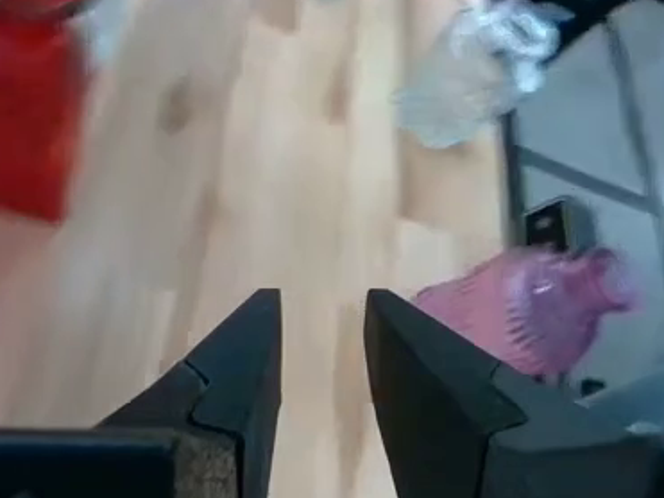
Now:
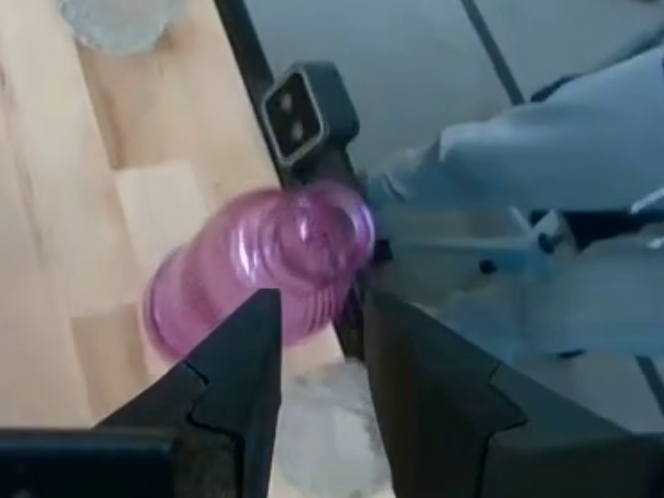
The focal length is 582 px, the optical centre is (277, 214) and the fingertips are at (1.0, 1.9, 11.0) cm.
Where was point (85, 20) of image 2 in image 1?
[410, 113]
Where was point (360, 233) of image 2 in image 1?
[625, 294]
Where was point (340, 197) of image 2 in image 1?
[613, 262]
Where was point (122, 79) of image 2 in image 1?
[423, 159]
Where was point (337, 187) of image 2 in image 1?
[612, 259]
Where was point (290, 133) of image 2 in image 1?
[538, 246]
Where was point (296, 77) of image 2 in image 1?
[556, 206]
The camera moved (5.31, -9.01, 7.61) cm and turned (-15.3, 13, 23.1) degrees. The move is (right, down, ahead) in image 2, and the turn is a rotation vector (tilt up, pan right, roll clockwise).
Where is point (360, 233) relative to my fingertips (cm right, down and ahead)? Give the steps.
In image 1: (625, 294)
Lens distortion: small
With the camera's turn undone = (625, 294) rotated by (15.3, -13, -23.1) degrees = (447, 33)
Parallax in y = 33 - 233 = -200 px
Pixels from centre = 33 - 214 = -181 px
Depth = (focal length * move down - pixels from centre * move ahead) / parallax = (582 * (-9.01) - (-181) * 7.61) / (-200) = (-5243.82 - (-1377.41)) / (-200) = -3866.41 / (-200) = 19.3 cm
Right of the camera = (x - centre x) * depth / focal length = (360 - 277) * 19.3 / 582 = 2.8 cm
Down from the camera = (y - centre y) * depth / focal length = (233 - 214) * 19.3 / 582 = 0.6 cm
From the fingertips = (right, down, depth) - fingertips = (2.8, 0.6, 19.3) - (1.0, 1.9, 11.0) = (1.8, -1.3, 8.3) cm
Between the fingers? no
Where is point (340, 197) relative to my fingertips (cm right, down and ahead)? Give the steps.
In image 1: (613, 262)
Lens distortion: small
With the camera's turn undone = (613, 262) rotated by (15.3, -13, -23.1) degrees = (429, 8)
Parallax in y = 8 - 197 = -189 px
Pixels from centre = 8 - 214 = -206 px
Depth = (focal length * move down - pixels from centre * move ahead) / parallax = (582 * (-9.01) - (-206) * 7.61) / (-189) = (-5243.82 - (-1567.66)) / (-189) = -3676.16 / (-189) = 19.5 cm
Right of the camera = (x - centre x) * depth / focal length = (340 - 277) * 19.5 / 582 = 2.1 cm
Down from the camera = (y - centre y) * depth / focal length = (197 - 214) * 19.5 / 582 = -0.6 cm
From the fingertips = (right, down, depth) - fingertips = (2.1, -0.6, 19.5) - (1.0, 1.9, 11.0) = (1.1, -2.5, 8.5) cm
Between the fingers? no
